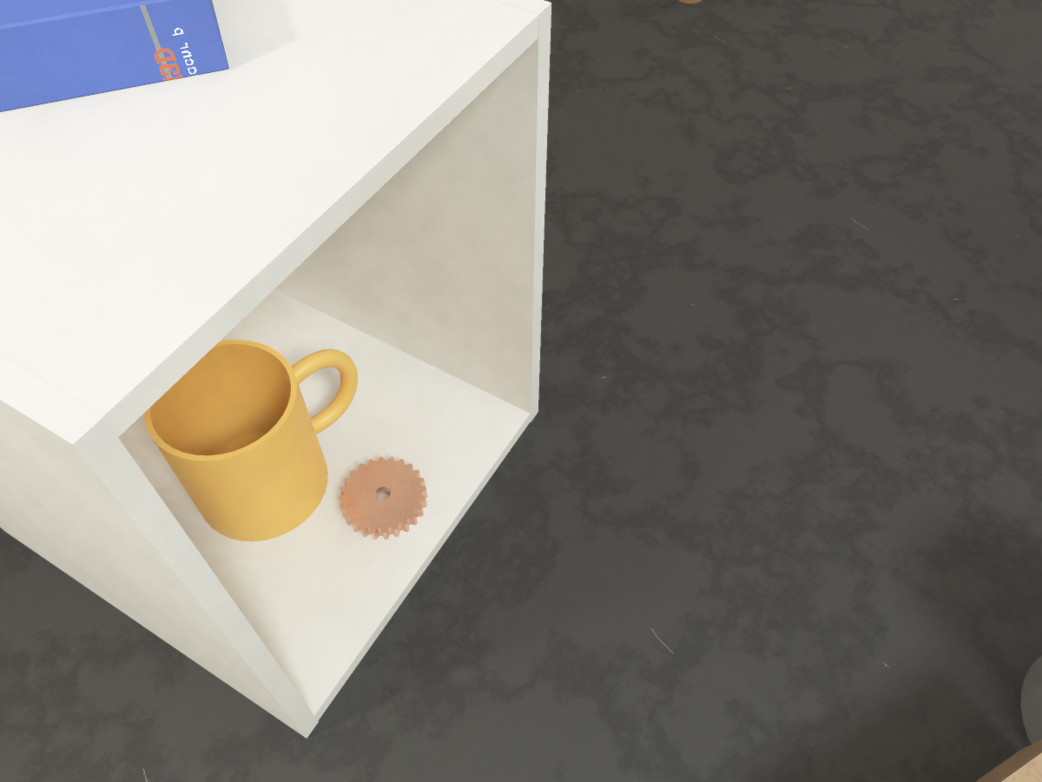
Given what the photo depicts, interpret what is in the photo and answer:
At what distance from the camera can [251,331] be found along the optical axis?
21.94 inches

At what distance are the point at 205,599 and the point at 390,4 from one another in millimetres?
225

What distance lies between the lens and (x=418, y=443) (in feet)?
1.656

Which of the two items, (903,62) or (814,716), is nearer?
(814,716)

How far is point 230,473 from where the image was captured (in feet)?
1.338

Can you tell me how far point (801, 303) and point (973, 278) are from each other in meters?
0.132

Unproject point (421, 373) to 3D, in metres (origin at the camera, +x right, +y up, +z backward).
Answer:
(-0.064, 0.011, -0.537)

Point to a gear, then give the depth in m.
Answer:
[388,510], 0.468 m

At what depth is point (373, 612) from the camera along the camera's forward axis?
44.2 cm

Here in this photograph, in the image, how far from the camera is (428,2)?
31.5 centimetres

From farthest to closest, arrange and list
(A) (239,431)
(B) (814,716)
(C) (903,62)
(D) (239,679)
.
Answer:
(C) (903,62), (A) (239,431), (B) (814,716), (D) (239,679)

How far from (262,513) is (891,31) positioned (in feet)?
2.388

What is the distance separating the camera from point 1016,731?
41.5 centimetres

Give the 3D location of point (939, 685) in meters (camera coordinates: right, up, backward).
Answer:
(0.215, -0.152, -0.429)

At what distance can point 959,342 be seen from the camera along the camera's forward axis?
565 millimetres

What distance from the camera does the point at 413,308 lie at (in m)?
0.502

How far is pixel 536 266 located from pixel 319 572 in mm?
203

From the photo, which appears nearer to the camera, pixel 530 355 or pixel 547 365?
pixel 530 355
